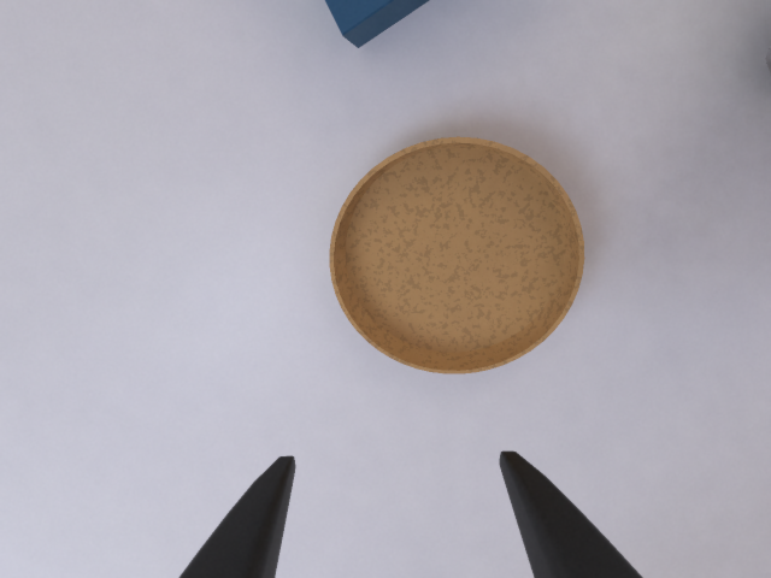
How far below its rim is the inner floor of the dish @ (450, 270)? 1.2 cm.
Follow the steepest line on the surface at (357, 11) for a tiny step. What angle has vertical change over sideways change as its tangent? 0°.
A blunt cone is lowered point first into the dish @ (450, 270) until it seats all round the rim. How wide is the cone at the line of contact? 9.7 cm.
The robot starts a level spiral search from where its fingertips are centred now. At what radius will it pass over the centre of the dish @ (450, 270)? 3.8 cm.
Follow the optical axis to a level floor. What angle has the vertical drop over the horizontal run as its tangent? 65°.
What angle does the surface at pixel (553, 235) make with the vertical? 90°.
